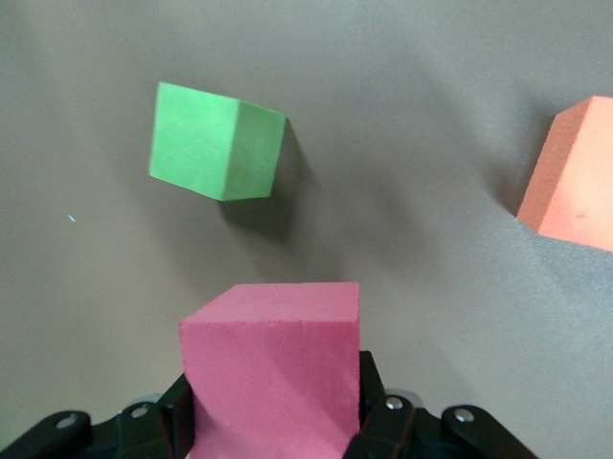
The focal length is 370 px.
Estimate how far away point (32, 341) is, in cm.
42.0
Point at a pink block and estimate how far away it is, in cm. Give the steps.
Position in the image: (271, 349)
Edges: (185, 371), (358, 371)
Apparent size = 358 - 185 = 173 px
True size ≈ 5.7 cm
Distance from the camera = focal length × true size / apparent size = 370 × 5.7 / 173 = 12.2 cm
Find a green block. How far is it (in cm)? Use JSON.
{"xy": [215, 148], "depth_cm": 21.6}
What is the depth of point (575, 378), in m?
0.211
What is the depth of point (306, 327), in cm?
11.4
